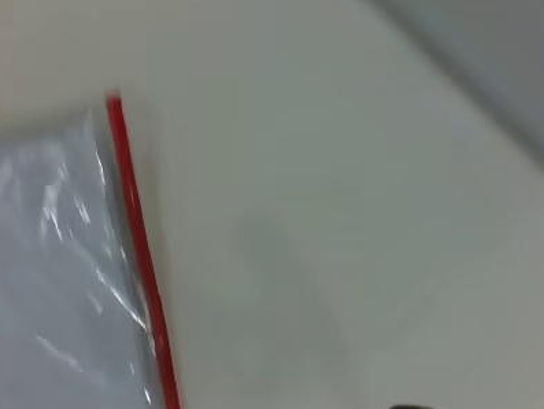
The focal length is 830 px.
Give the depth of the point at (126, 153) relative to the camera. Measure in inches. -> 22.2 in
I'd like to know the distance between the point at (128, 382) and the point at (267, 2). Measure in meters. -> 0.294 m
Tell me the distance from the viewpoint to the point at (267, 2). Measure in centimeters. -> 62.4 cm
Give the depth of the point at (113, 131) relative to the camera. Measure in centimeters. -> 57.0 cm
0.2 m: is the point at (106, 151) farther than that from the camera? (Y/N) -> Y
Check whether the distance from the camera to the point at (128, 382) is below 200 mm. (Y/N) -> N
